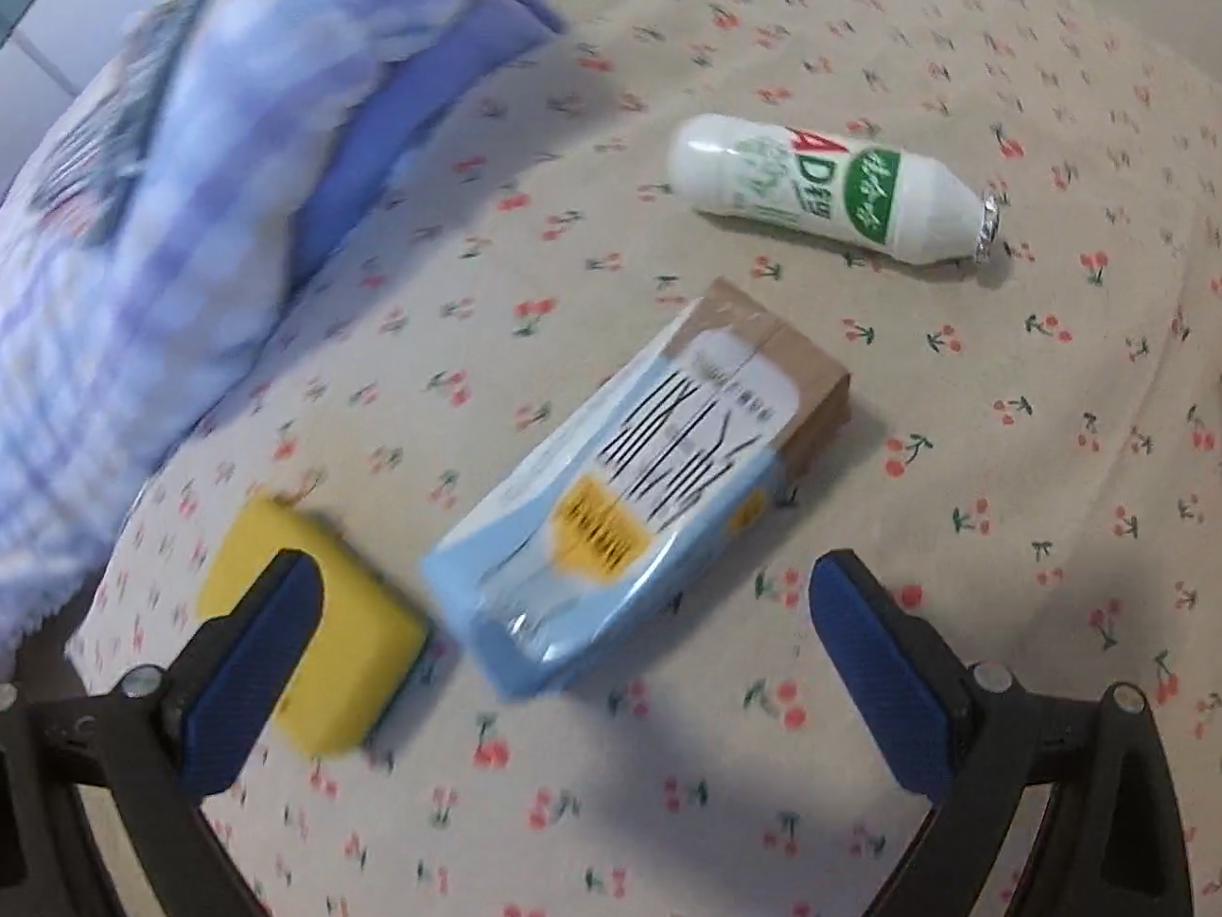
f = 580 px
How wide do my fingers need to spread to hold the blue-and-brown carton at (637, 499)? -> 0.053 m
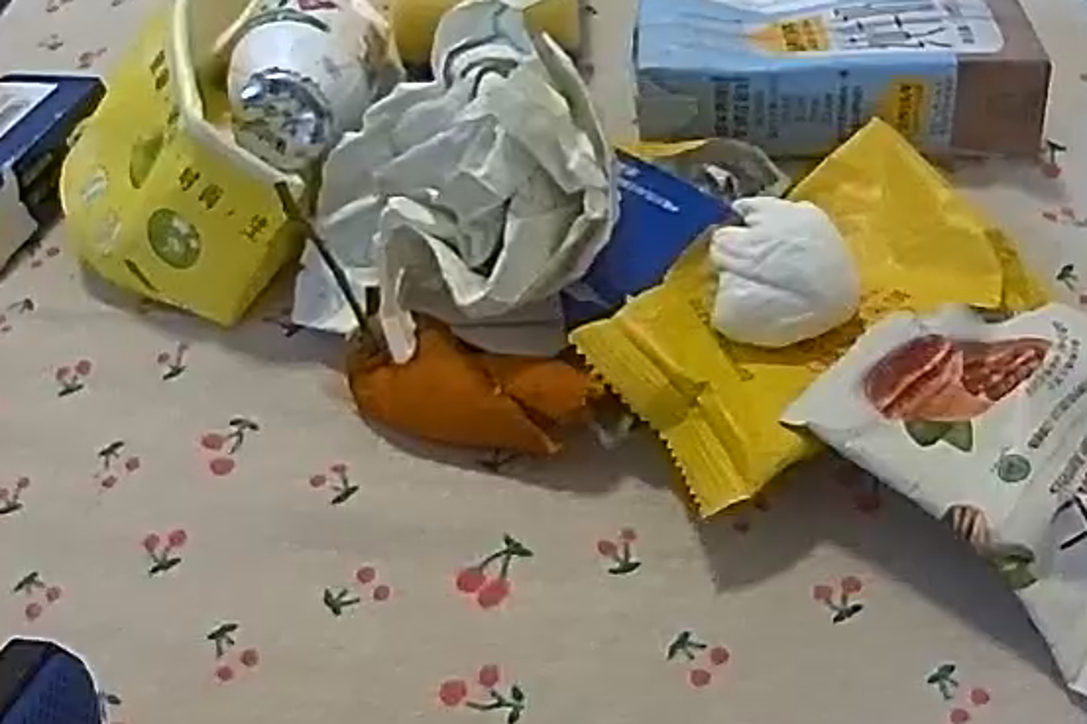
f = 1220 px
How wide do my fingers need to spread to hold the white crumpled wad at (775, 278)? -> 0.034 m
